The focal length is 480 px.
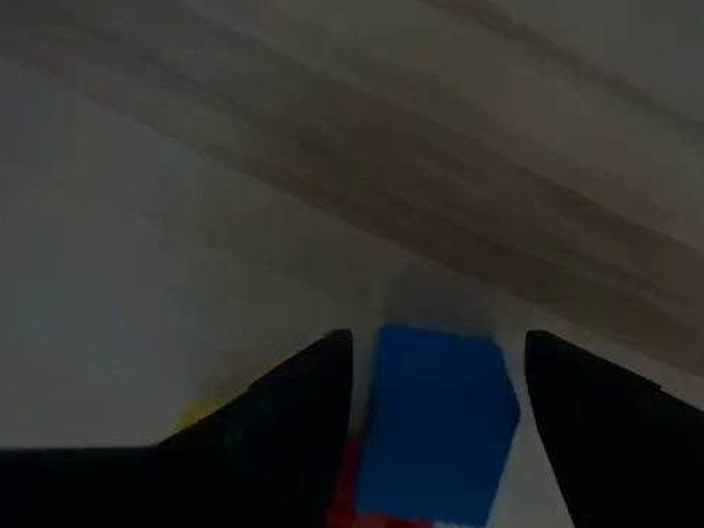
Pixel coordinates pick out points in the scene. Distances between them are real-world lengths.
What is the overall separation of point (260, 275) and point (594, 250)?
0.078 m

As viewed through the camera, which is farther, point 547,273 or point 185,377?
point 185,377

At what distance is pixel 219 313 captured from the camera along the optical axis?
0.395 feet

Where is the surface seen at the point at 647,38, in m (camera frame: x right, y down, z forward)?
(0.058, -0.045, 0.088)

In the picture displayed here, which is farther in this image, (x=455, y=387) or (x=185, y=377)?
(x=185, y=377)

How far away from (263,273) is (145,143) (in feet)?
0.125

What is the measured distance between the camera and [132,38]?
0.102 m

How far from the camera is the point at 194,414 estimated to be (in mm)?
128

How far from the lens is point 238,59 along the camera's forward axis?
0.101 meters

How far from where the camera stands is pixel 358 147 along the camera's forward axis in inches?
4.06

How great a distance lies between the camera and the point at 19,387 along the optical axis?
0.136 metres

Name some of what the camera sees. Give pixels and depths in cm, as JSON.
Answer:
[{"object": "blue block", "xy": [429, 426], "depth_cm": 9.2}]

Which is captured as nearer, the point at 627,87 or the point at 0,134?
the point at 627,87

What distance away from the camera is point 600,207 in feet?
0.328

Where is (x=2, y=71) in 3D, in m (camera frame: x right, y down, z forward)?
(-0.074, -0.041, 0.108)

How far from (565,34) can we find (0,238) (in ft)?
0.444

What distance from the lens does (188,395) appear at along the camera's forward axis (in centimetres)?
13.0
